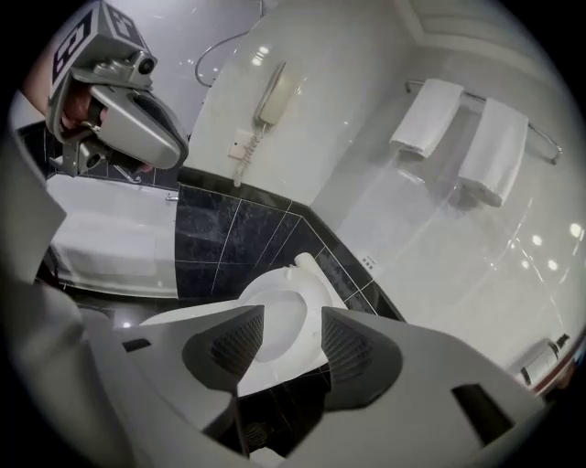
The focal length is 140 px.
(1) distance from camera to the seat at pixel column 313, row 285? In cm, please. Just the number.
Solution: 38.8
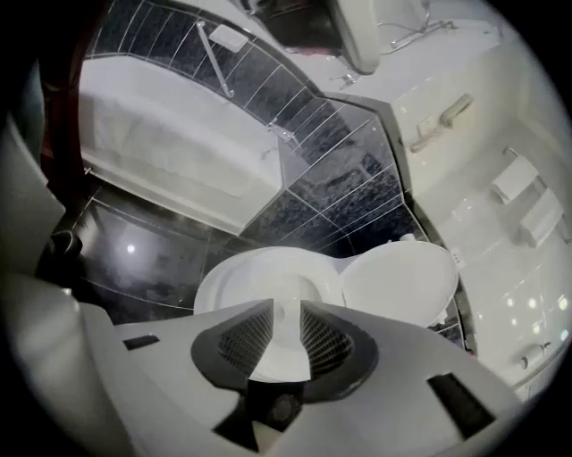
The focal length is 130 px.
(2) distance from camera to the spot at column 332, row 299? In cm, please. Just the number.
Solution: 44.5
